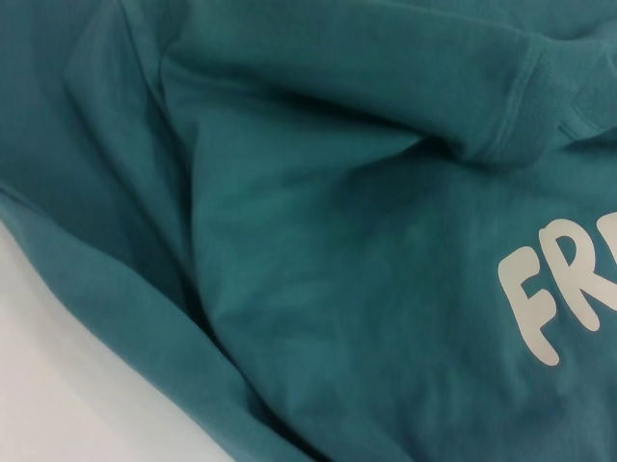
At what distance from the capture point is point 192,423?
203 millimetres

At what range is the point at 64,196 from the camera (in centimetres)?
21.0

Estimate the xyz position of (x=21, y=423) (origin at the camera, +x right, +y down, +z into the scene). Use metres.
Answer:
(-0.088, 0.060, 0.186)

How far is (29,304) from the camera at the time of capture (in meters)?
0.20

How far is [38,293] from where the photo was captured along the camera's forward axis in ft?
0.67

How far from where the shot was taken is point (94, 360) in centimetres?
20.1

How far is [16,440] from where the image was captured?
0.604 feet

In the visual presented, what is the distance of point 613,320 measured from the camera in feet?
0.82

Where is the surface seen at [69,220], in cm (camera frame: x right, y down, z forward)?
(-8.1, -0.5, 20.8)

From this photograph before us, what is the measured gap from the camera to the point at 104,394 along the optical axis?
19.8 centimetres

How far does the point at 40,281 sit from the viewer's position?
8.08 inches
